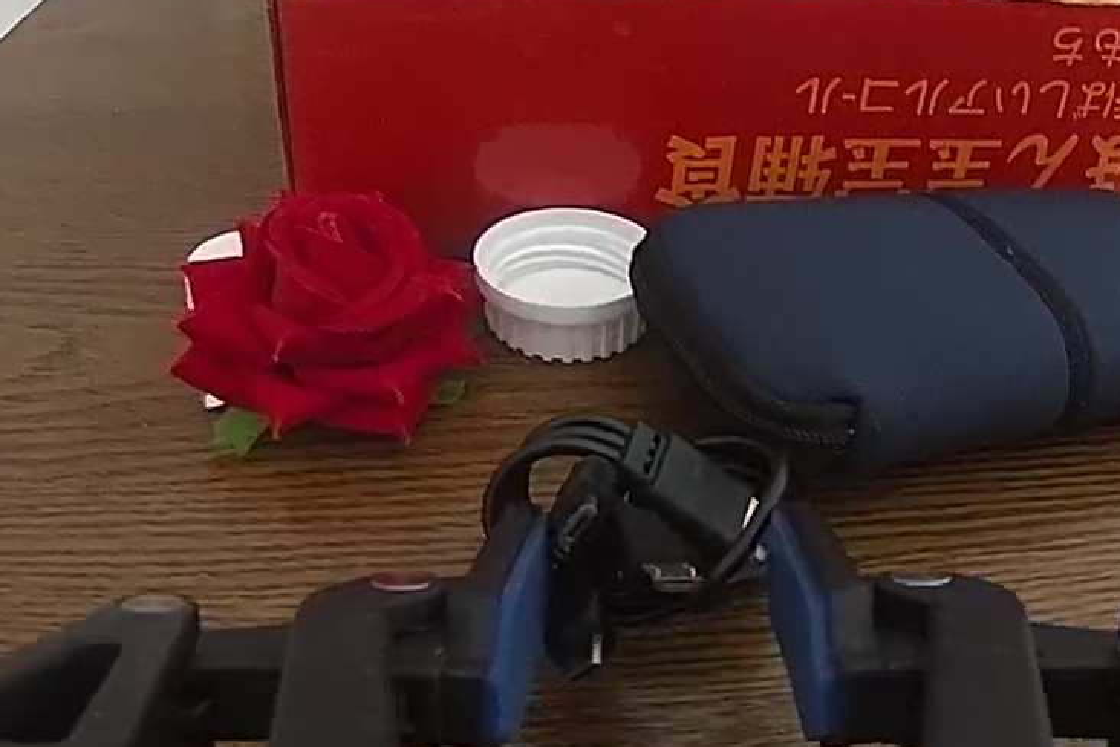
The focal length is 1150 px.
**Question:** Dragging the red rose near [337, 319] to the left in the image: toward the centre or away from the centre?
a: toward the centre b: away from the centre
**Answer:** b

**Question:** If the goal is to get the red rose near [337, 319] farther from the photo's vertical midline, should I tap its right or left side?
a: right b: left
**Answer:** a

